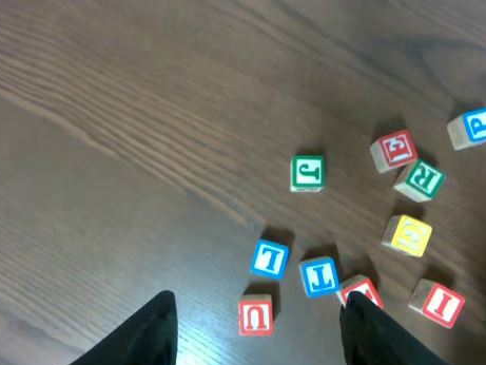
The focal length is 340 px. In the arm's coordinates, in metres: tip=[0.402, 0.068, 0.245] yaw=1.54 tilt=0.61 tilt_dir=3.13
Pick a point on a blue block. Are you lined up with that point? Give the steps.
Blue block: pixel (271, 252)
Spot straight below the gripper: (258, 264)
Error right in the picture ≈ 0.013 m
Error up in the picture ≈ 0.010 m
Picture right, in the arm's axes = (cos(yaw), sin(yaw)) = (cos(1.54), sin(1.54)) = (0.031, 1.000)
Picture up, in the arm's axes = (-sin(yaw), cos(yaw)) = (-1.000, 0.031)
Move = error right * picture right + error up * picture up = 0.013 * (0.031, 1.000) + 0.010 * (-1.000, 0.031) = (-0.010, 0.013) m
New position = tip + move = (0.402, 0.068) + (-0.010, 0.013) = (0.392, 0.081) m
Length of the move = sqrt((-0.010)^2 + 0.013^2) = 0.016 m
Lined up (within 0.02 m)? 0.016 < 0.02, so yes
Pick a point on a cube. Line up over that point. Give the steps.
Cube: pixel (393, 149)
Spot straight below the gripper: (258, 264)
Error right in the picture ≈ 0.129 m
Error up in the picture ≈ 0.108 m
Picture right, in the arm's axes = (cos(yaw), sin(yaw)) = (cos(1.54), sin(1.54)) = (0.031, 1.000)
Picture up, in the arm's axes = (-sin(yaw), cos(yaw)) = (-1.000, 0.031)
Move = error right * picture right + error up * picture up = 0.129 * (0.031, 1.000) + 0.108 * (-1.000, 0.031) = (-0.104, 0.132) m
New position = tip + move = (0.402, 0.068) + (-0.104, 0.132) = (0.298, 0.200) m
Length of the move = sqrt((-0.104)^2 + 0.132^2) = 0.168 m
Lined up to begin with (within 0.02 m)? 0.168 >= 0.02, so no
